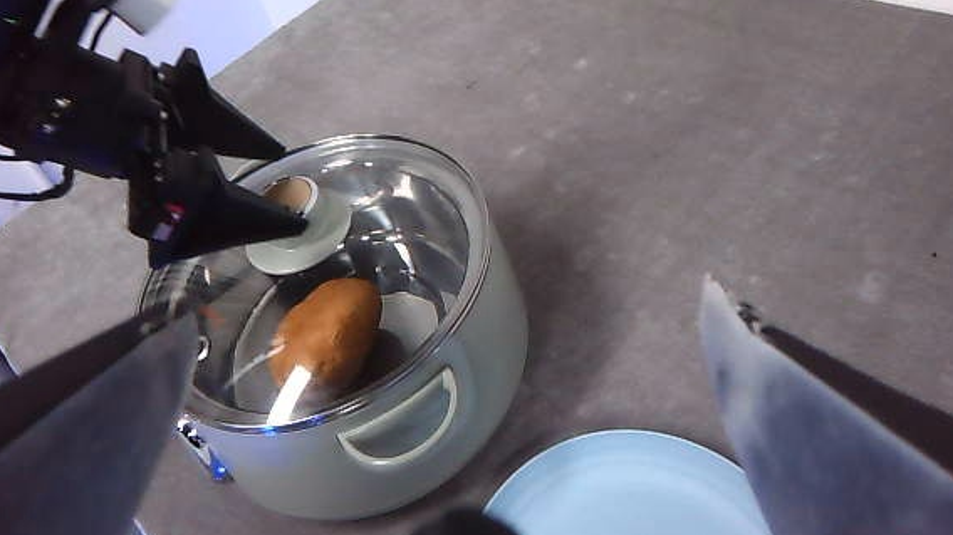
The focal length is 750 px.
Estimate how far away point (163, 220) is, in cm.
40.1
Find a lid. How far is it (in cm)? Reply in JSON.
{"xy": [398, 212], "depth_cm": 58.0}
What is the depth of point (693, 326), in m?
0.542
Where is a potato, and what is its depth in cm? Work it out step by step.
Position in the image: (326, 331)
Edge pixels: (311, 392), (337, 281)
Size in the image = √((337 − 311)² + (392 − 281)²) = 114 px
Actual size ≈ 7.4 cm
Distance = focal length × actual size ÷ size in the image = 750 × 7.4 ÷ 114 = 48.7 cm
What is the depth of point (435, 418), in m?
0.438
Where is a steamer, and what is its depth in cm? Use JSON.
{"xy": [408, 441], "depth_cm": 43.5}
